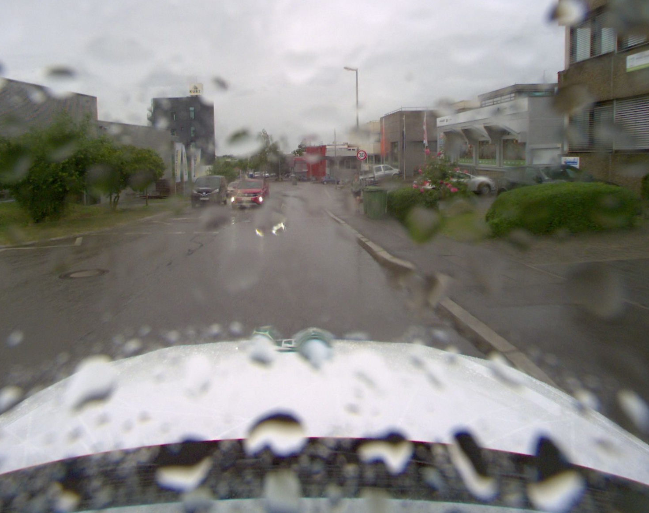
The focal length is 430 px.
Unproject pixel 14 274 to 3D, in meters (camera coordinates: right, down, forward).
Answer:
(-5.36, 0.31, 7.07)

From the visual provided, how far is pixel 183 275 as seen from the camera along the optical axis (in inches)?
274

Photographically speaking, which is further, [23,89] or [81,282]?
[23,89]

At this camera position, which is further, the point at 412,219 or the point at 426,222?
the point at 412,219

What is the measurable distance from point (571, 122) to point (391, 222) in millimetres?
9341

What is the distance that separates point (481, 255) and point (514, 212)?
2500 millimetres

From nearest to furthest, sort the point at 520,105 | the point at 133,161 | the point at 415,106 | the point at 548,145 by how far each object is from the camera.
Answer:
the point at 133,161 → the point at 548,145 → the point at 520,105 → the point at 415,106

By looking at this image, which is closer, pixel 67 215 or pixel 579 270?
pixel 579 270

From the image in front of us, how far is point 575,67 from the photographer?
15895mm

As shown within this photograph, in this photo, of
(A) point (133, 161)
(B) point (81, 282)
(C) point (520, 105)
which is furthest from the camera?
(C) point (520, 105)

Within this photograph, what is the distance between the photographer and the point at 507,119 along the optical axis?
2610 cm

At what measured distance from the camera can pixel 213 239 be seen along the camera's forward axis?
10786mm

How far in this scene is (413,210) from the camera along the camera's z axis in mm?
13598

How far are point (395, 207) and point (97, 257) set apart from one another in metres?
9.51

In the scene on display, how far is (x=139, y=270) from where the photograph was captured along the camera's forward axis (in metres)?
7.28

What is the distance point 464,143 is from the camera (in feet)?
119

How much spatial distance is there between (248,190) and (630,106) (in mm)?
16442

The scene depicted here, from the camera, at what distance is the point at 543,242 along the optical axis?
8.58 m

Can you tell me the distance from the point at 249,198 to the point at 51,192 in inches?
413

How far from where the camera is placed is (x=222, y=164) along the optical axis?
1770 inches

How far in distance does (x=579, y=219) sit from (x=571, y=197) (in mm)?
479

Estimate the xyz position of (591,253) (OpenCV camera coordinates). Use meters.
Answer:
(4.30, -0.11, 7.48)

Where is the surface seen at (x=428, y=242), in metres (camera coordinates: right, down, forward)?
(2.01, -0.31, 8.81)
